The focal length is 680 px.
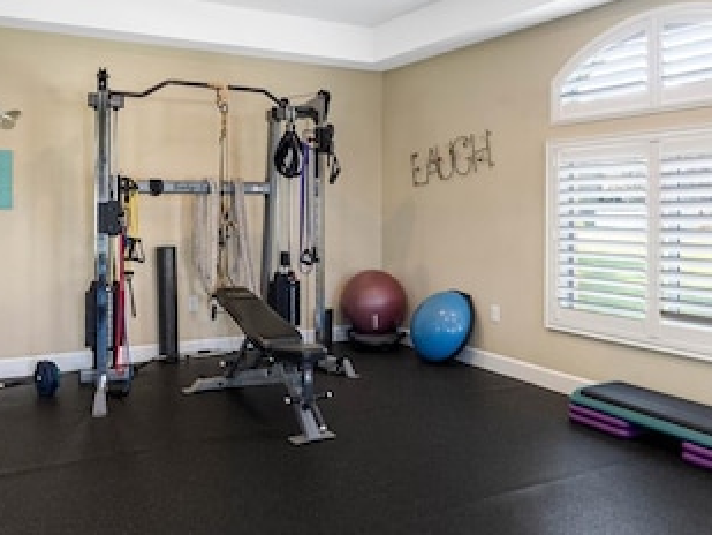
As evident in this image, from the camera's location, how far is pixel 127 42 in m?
5.25

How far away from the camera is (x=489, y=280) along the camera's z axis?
5504mm

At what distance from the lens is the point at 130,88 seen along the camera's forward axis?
5.36 m

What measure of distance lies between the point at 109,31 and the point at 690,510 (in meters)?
4.71

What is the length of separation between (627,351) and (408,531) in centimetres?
229

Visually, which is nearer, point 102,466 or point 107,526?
point 107,526

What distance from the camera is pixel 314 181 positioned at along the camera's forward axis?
559cm

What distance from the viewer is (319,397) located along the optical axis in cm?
465

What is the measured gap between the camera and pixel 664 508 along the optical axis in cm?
308

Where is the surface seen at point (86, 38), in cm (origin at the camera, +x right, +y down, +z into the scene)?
(-210, -179, 509)

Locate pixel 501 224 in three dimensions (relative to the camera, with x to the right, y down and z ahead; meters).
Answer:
(1.12, -0.34, 5.36)

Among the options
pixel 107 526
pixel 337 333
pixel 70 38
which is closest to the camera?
pixel 107 526

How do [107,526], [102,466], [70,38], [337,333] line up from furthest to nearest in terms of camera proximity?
[337,333] > [70,38] > [102,466] > [107,526]

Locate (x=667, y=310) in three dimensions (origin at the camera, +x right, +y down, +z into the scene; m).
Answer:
(1.85, 0.24, 4.19)

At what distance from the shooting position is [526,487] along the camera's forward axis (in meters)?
3.28

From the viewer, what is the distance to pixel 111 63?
17.2 feet

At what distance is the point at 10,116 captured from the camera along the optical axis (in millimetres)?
4753

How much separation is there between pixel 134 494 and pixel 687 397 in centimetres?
312

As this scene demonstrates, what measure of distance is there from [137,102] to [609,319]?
3.92 metres

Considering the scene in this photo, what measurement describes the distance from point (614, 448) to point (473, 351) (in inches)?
75.4

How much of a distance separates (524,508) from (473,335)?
2661mm

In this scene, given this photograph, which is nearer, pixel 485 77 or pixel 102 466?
pixel 102 466

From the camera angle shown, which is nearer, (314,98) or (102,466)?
(102,466)
